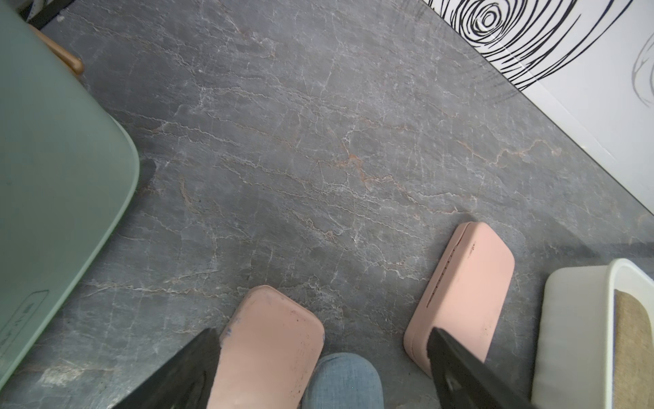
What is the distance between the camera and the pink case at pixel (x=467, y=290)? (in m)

That's 0.232 m.

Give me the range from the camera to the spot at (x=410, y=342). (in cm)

It's roughly 21.8 cm from the lens.

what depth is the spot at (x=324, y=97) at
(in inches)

I'd say 9.8 in.

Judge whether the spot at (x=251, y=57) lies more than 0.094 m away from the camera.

Yes

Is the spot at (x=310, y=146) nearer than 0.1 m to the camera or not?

No

